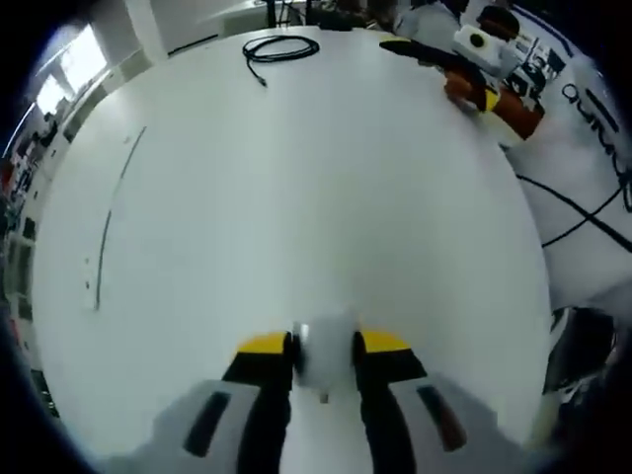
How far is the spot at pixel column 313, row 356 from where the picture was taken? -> Its depth is about 8.7 centimetres.
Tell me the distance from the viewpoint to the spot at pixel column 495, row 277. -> Approximately 15.0 centimetres.
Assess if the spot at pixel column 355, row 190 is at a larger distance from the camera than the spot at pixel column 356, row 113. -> nope
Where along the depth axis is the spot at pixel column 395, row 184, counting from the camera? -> I'd say 17.9 centimetres.
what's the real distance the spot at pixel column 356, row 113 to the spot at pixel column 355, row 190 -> Close to 11.3 centimetres.
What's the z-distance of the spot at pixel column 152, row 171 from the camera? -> The depth is 18.4 centimetres.
